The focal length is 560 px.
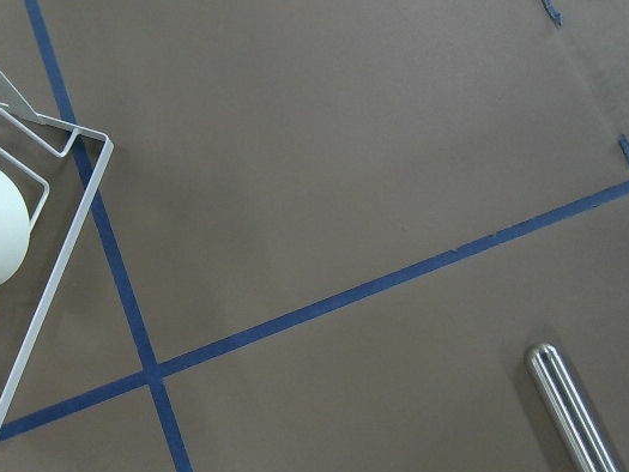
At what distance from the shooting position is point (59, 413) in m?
0.369

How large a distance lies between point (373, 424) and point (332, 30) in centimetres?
30.8

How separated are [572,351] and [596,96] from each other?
0.690ft

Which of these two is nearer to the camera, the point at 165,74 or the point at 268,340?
the point at 268,340

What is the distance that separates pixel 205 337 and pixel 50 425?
0.378 feet

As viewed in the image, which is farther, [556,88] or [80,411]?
[556,88]

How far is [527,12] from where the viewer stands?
47.5 cm

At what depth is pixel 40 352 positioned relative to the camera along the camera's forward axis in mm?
378

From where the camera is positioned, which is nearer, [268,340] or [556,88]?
[268,340]

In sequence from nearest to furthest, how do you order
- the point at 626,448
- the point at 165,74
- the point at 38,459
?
1. the point at 38,459
2. the point at 626,448
3. the point at 165,74

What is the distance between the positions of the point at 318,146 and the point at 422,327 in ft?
0.516

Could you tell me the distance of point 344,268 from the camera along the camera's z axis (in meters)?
0.407

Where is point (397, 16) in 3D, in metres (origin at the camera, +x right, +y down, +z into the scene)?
(0.068, -0.182, 0.466)

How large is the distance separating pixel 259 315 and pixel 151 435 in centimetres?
10.7

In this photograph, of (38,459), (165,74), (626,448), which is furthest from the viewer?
(165,74)

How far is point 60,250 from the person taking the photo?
0.395 metres

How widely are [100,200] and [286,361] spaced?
0.180 m

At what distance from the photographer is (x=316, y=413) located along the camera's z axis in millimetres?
379

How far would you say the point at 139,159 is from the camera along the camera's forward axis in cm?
41.9

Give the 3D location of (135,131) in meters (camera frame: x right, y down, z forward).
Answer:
(-0.135, -0.079, 0.425)

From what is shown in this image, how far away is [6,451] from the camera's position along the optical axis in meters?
0.360

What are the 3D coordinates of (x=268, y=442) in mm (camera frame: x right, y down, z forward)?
(-31, 139, 372)

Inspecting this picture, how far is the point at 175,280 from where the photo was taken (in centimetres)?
39.7
